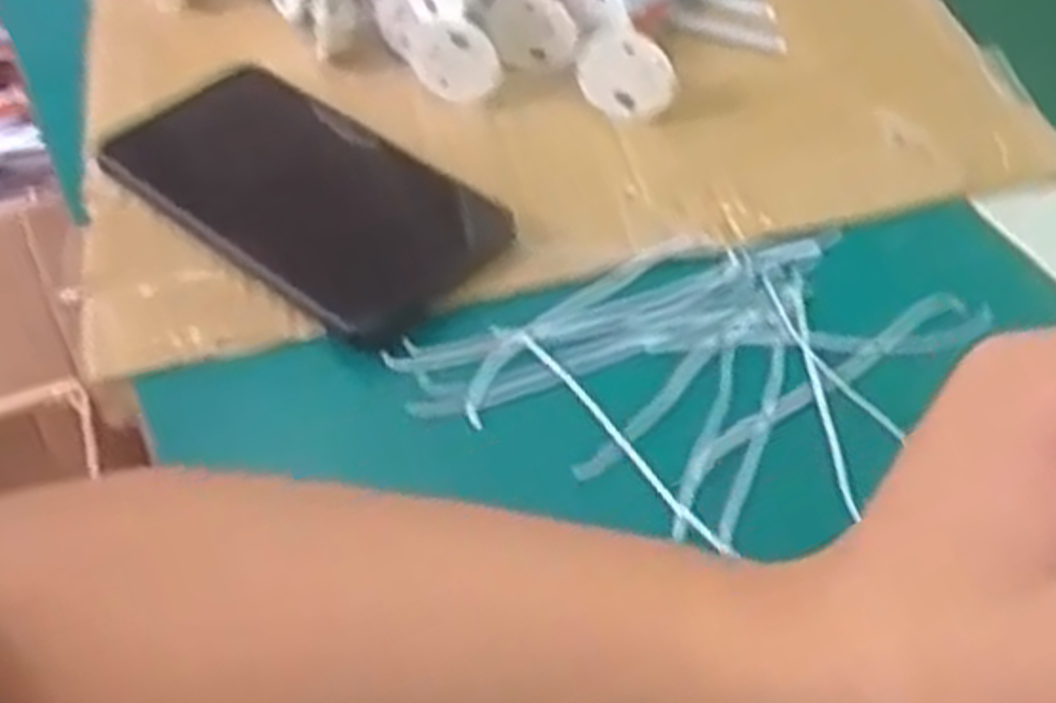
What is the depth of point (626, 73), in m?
0.539
